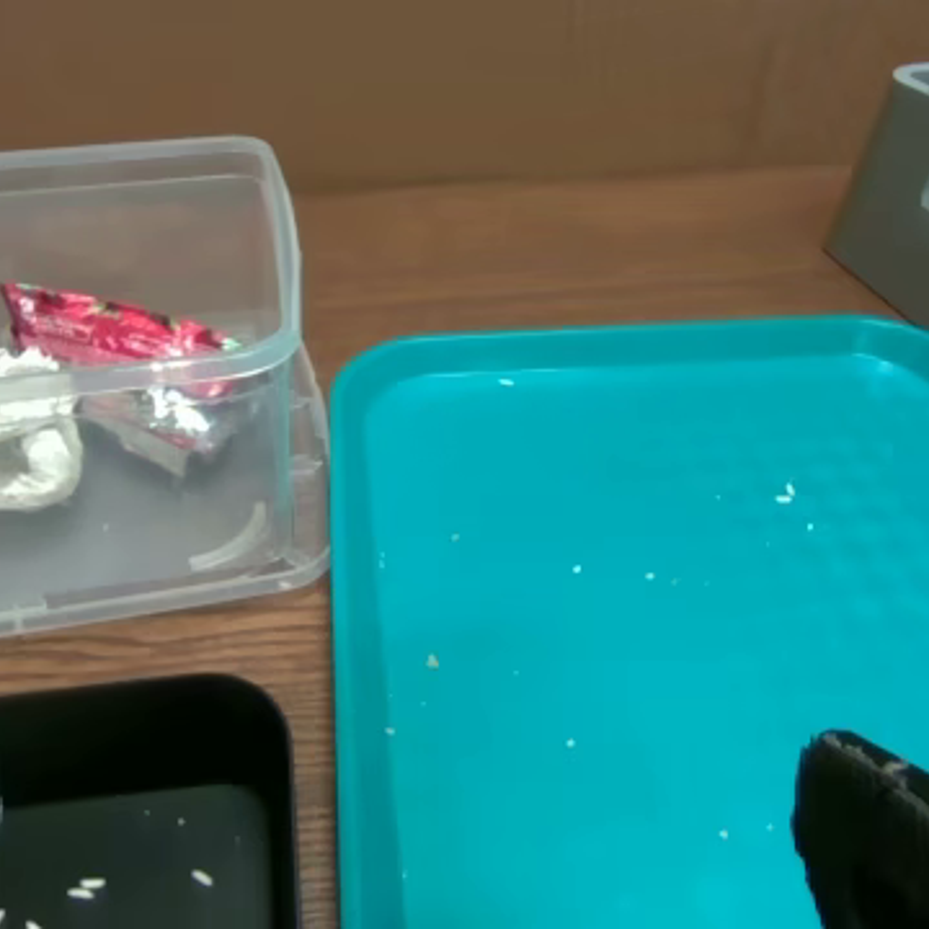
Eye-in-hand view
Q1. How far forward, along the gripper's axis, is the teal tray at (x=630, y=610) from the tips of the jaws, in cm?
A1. 17.1

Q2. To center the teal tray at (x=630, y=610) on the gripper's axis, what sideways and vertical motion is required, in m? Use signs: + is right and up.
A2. (+0.081, -0.102)

